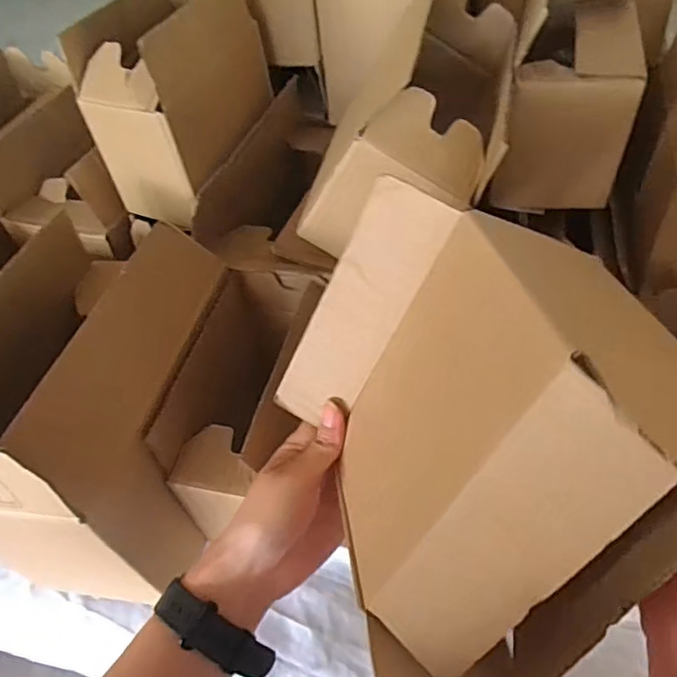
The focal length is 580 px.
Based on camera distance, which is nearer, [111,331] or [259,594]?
[259,594]

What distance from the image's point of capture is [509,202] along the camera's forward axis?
49.3 cm

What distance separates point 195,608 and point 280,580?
50mm

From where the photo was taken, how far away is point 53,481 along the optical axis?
0.33 m

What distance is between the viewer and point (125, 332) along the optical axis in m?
0.41

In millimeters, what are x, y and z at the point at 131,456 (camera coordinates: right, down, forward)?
(-139, 79, 387)

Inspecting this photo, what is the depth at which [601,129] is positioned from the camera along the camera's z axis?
0.43 metres

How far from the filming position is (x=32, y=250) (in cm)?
44.5

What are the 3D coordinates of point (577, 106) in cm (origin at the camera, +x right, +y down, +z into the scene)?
(17.7, -17.3, 42.6)

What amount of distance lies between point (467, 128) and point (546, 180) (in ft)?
0.39

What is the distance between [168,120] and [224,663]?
1.226 feet

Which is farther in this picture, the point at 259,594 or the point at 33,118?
the point at 33,118

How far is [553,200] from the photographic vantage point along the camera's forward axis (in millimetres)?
483

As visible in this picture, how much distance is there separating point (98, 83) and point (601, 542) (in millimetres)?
463

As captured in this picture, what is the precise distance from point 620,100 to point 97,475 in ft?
1.46

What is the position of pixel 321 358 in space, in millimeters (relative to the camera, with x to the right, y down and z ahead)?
(-11, 12, 360)

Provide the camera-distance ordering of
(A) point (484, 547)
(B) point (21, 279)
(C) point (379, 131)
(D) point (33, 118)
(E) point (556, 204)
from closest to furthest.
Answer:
(A) point (484, 547) < (C) point (379, 131) < (B) point (21, 279) < (E) point (556, 204) < (D) point (33, 118)

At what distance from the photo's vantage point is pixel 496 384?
241mm

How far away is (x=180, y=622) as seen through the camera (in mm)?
323

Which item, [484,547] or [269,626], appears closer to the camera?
[484,547]

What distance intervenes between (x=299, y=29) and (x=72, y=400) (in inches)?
16.53

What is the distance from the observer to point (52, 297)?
46.3 centimetres

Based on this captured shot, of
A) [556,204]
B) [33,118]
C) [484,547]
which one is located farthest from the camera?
[33,118]
